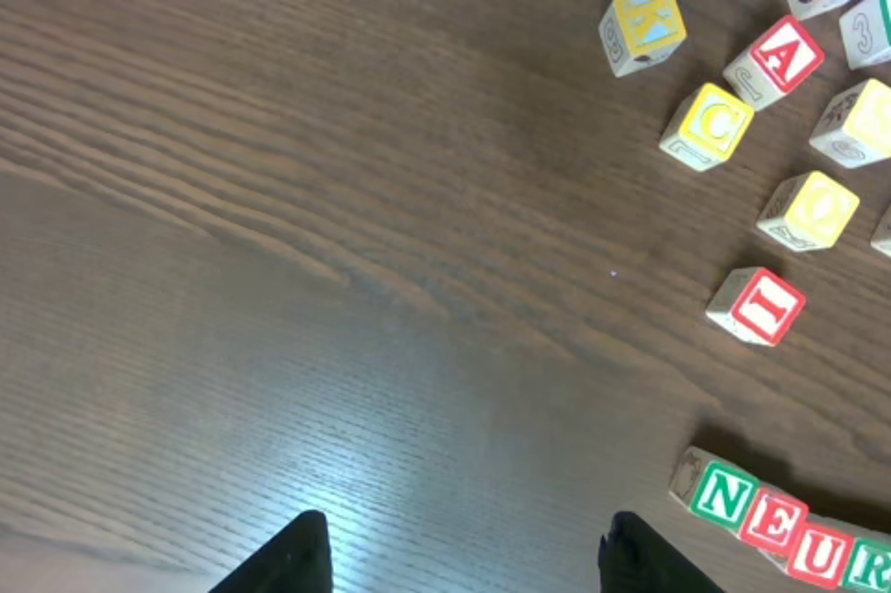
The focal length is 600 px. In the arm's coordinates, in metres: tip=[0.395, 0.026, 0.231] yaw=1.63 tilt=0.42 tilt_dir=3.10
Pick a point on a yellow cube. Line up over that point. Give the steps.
Yellow cube: at (814, 204)
Spot straight below the gripper: (440, 378)
Offset right in the image: about 0.187 m
Offset up in the image: about 0.094 m
Image right, in the arm's axes = (cos(yaw), sin(yaw)) = (cos(1.63), sin(1.63)) = (-0.059, 0.998)
Image up, in the arm's axes = (-sin(yaw), cos(yaw)) = (-0.998, -0.059)
Move = offset right * image right + offset up * image up = 0.187 * (-0.059, 0.998) + 0.094 * (-0.998, -0.059) = (-0.105, 0.181) m
Target = tip + move = (0.395, 0.026) + (-0.105, 0.181) = (0.290, 0.207) m
Distance to move = sqrt((-0.105)^2 + 0.181^2) = 0.209 m
Lined up to begin with (within 0.02 m)? 0.209 >= 0.02, so no
